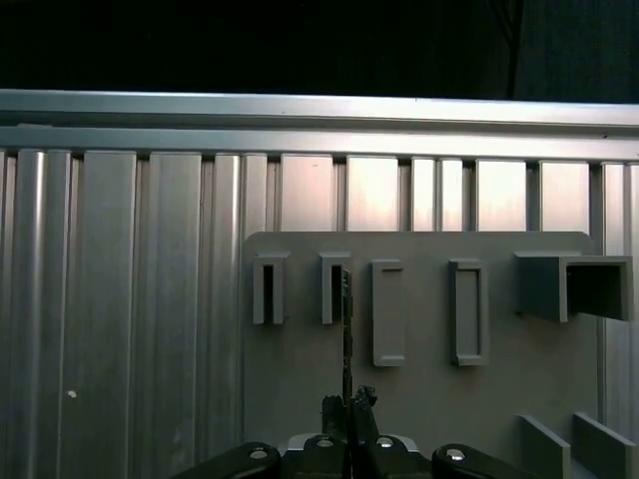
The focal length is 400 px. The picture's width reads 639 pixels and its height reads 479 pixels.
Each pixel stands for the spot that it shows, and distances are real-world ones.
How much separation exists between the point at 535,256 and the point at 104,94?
0.266 m

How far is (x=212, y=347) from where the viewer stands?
0.232 meters

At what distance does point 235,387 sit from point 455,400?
129mm

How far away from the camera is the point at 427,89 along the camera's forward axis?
1069mm

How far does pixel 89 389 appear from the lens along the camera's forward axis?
231 mm

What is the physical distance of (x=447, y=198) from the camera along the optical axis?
0.238 metres

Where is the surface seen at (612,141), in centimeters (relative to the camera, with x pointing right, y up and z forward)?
(18.2, 6.4, 24.2)

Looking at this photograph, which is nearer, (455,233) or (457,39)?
(455,233)

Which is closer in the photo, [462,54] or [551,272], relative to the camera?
[551,272]

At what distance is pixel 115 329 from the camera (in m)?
0.231

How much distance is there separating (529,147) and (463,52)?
99.7cm

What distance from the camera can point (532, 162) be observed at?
0.242 meters

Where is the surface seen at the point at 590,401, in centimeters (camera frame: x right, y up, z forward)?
(16.1, -9.3, 23.1)

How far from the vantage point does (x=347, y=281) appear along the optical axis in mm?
179

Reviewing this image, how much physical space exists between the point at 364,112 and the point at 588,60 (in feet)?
3.930

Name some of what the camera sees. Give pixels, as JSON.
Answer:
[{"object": "ram", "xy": [344, 328]}]

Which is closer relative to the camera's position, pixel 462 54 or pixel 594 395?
pixel 594 395

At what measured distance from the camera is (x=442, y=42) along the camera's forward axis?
107.8 cm
